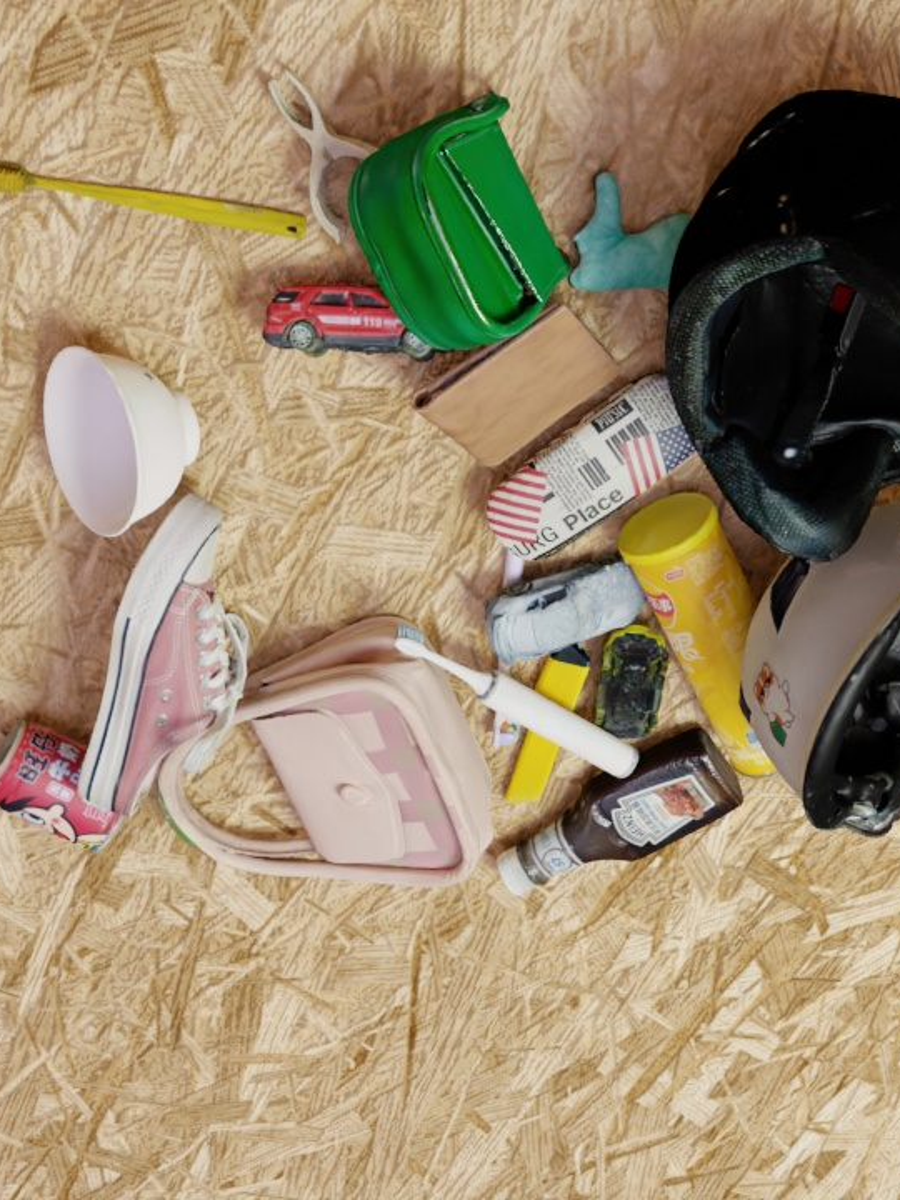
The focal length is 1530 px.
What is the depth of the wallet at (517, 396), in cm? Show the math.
Opposite edges: (449, 437), (592, 333)
Actual span parallel to the image plane ≈ 11.2 cm
Apparent span = √((592 - 449)² + (437 - 333)²) = 177 px
Depth = focal length · actual span / apparent span = 1530 · 11.2 / 177 = 96.8 cm
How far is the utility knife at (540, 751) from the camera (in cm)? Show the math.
Opposite edges: (573, 646), (517, 804)
Actual span parallel to the image plane ≈ 12.5 cm
Apparent span = √((573 - 517)² + (804 - 646)²) = 168 px
Depth = focal length · actual span / apparent span = 1530 · 12.5 / 168 = 113.8 cm
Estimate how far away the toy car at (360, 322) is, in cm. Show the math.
Opposite edges: (263, 340), (435, 348)
Actual span parallel to the image plane ≈ 10.7 cm
Apparent span = √((435 - 263)² + (348 - 340)²) = 172 px
Depth = focal length · actual span / apparent span = 1530 · 10.7 / 172 = 95.2 cm
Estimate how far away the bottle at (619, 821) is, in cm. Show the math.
Opposite edges: (499, 874), (727, 760)
Actual span parallel to the image plane ≈ 19.6 cm
Apparent span = √((727 - 499)² + (874 - 760)²) = 255 px
Depth = focal length · actual span / apparent span = 1530 · 19.6 / 255 = 117.6 cm
